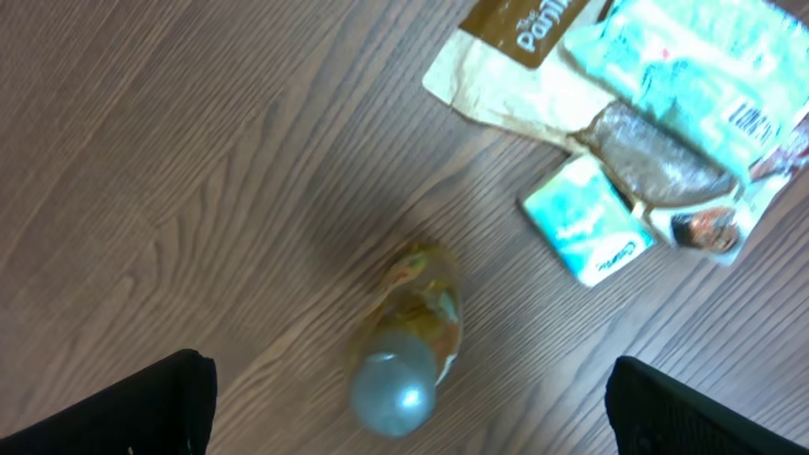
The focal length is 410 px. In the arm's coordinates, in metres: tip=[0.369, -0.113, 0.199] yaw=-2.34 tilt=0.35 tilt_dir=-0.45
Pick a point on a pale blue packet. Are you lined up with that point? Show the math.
Pale blue packet: pixel (577, 210)
Where the gripper would land: (436, 239)
Error right in the image ≈ 0.087 m
Error up in the image ≈ 0.025 m
Image right, in the arm's axes = (cos(yaw), sin(yaw)) = (cos(-2.34), sin(-2.34)) = (-0.696, -0.718)
Image up, in the arm's axes = (-sin(yaw), cos(yaw)) = (0.718, -0.696)
Move = error right × image right + error up × image up = 0.087 × (-0.696, -0.718) + 0.025 × (0.718, -0.696) = (-0.043, -0.080) m
Goal = tip + move = (0.369, -0.113) + (-0.043, -0.080) = (0.326, -0.193) m
Length of the move = √((-0.043)² + (-0.080)²) = 0.091 m
Lined up (within 0.02 m)? 0.091 ≥ 0.02, so no
